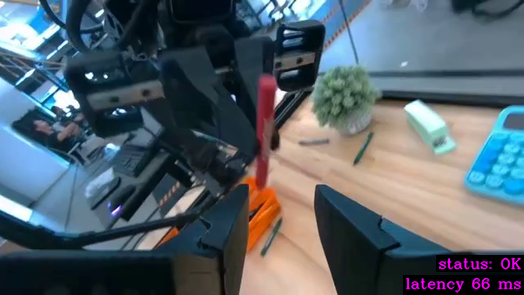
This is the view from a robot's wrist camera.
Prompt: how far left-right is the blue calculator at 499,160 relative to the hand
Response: 12.9 inches to the right, roughly.

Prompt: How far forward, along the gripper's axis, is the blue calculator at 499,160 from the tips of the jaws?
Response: Roughly 9.7 inches ahead of the tips.

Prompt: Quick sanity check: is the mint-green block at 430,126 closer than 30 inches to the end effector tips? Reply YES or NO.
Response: YES.

